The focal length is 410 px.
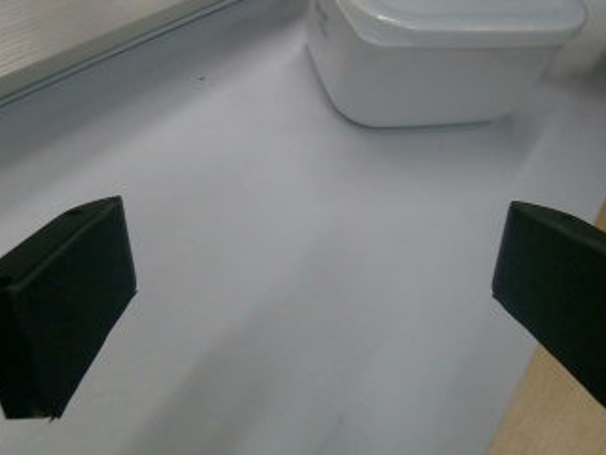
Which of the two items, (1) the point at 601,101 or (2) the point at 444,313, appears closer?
(2) the point at 444,313

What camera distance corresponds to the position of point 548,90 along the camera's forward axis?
27.7 cm

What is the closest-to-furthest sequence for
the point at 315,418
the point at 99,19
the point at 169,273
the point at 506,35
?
the point at 315,418 < the point at 169,273 < the point at 506,35 < the point at 99,19

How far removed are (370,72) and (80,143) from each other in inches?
5.61

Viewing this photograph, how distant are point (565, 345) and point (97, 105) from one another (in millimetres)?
220

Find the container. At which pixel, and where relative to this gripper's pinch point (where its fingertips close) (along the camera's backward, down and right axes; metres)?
[442, 57], offset (-0.077, -0.084, 0.058)

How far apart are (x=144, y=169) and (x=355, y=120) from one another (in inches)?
4.45

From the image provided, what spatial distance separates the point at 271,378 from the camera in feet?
0.473

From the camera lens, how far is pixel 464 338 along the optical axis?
0.165m

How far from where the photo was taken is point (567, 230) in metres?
0.080

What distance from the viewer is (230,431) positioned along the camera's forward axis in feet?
0.433

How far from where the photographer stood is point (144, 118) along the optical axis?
207mm

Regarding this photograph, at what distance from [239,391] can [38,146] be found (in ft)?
0.483

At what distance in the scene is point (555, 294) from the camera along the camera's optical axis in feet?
0.265

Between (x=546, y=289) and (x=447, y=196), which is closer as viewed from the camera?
(x=546, y=289)

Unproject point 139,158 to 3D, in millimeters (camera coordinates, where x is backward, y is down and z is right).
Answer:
(-192, -33, -78)

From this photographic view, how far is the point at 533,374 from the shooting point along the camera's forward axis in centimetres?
16.2

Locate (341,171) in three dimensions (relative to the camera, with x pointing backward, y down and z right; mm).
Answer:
(-206, -28, 19)
